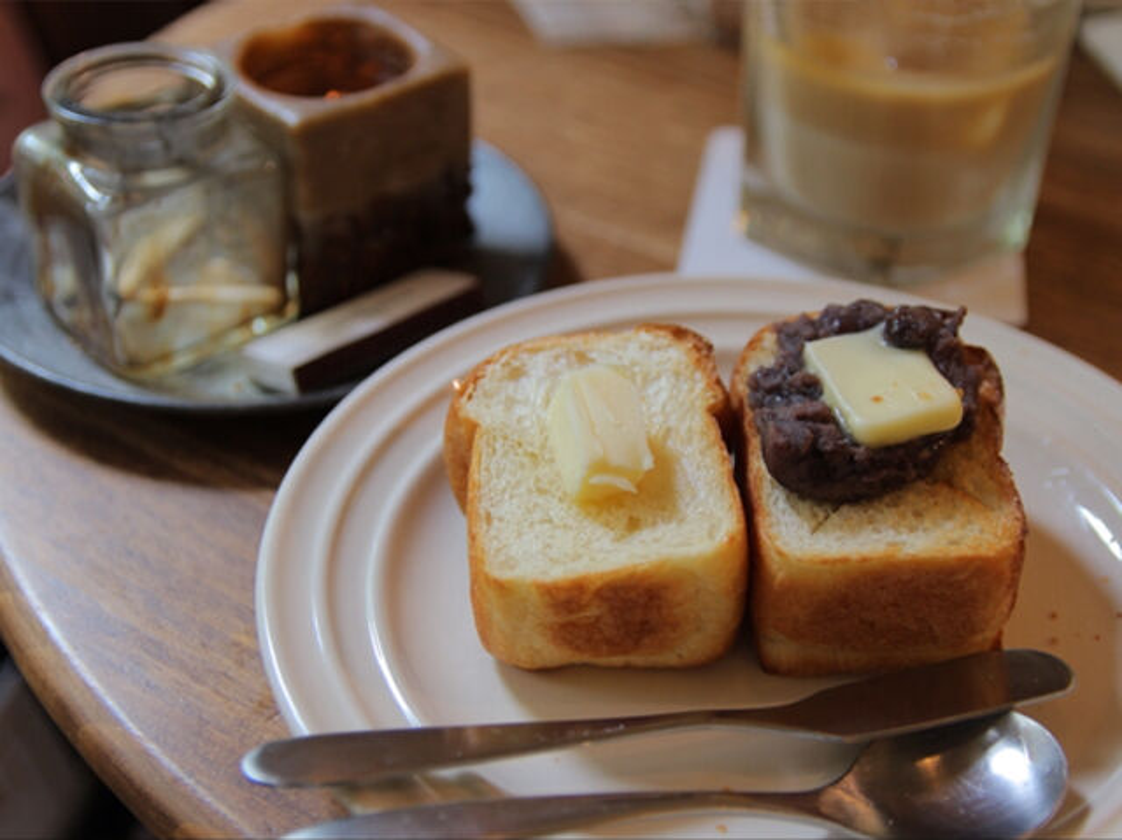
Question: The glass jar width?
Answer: 64mm

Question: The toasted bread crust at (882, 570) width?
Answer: 56mm

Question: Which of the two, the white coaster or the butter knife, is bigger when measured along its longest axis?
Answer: The butter knife

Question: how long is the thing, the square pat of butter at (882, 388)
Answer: 35mm

